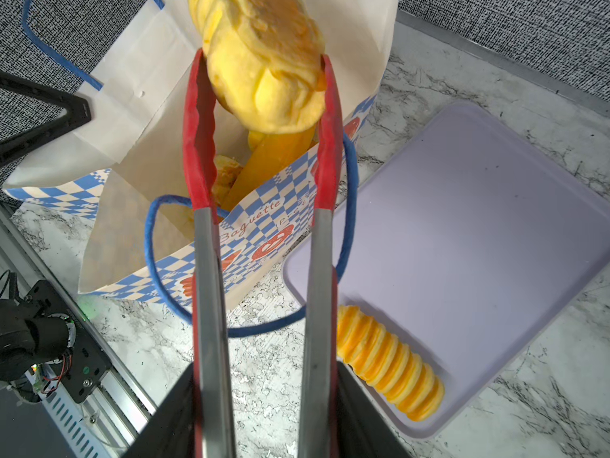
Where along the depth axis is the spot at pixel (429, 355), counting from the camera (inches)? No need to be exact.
That's 15 in.
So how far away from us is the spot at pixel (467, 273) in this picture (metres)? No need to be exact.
0.40 m, roughly.
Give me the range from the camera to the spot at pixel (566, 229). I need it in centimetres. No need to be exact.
Approximately 41 cm.
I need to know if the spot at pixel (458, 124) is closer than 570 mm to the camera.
yes
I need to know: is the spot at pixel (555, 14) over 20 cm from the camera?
yes
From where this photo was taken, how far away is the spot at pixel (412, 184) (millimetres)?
Estimated at 429 mm.
